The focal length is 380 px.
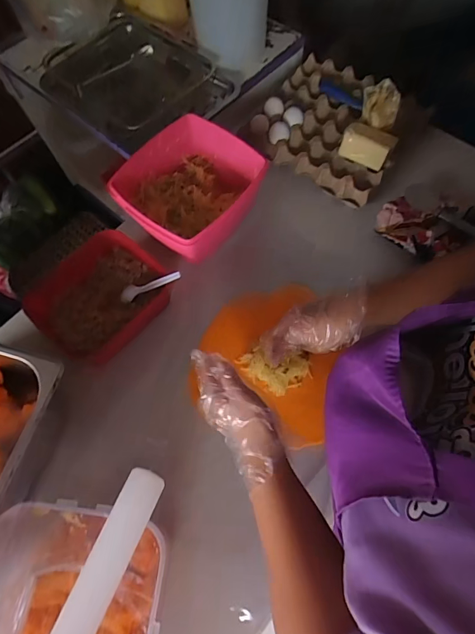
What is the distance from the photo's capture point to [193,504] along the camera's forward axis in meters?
0.55

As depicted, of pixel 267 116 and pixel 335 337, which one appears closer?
pixel 335 337

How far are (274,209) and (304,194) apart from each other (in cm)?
6.8

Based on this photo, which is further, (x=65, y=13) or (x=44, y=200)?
(x=44, y=200)

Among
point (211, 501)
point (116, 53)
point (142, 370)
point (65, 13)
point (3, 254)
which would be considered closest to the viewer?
point (211, 501)

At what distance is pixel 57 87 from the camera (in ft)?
2.40

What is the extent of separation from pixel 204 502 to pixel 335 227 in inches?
20.41

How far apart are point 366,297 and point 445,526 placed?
287 millimetres

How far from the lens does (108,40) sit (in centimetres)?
79.1

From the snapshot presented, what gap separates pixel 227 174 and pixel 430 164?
0.39 metres

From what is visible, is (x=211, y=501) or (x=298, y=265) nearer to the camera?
(x=211, y=501)

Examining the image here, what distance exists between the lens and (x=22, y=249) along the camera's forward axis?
1.19m

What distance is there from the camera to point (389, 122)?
2.281ft

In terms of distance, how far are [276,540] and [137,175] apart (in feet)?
1.86

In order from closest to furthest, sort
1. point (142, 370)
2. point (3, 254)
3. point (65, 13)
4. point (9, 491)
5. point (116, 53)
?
point (9, 491) < point (142, 370) < point (65, 13) < point (116, 53) < point (3, 254)

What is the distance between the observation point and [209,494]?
56.2 centimetres

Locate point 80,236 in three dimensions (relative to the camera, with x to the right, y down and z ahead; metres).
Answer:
(-0.466, -0.238, 1.140)

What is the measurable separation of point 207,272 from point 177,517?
15.75 inches

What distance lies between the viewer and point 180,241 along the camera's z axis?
1.861 ft

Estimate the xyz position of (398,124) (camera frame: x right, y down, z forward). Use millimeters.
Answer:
(306, -365, 729)

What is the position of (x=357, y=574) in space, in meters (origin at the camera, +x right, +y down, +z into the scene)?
(0.077, 0.164, 0.245)

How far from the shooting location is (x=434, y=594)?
19.0 centimetres

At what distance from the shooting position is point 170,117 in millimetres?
704
